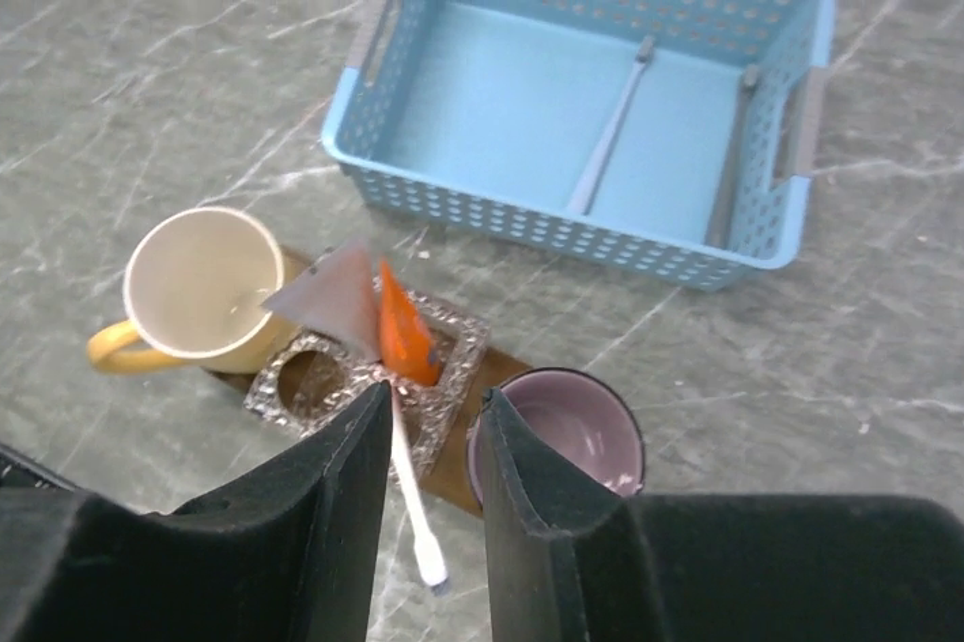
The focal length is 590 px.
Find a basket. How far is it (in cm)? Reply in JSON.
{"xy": [479, 95], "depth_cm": 46.4}
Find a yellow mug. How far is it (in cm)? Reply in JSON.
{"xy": [210, 265], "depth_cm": 34.5}
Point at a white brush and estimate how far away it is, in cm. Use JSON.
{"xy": [426, 547], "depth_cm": 23.0}
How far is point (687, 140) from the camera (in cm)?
45.2
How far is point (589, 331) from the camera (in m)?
0.421
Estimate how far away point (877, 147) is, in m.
0.452
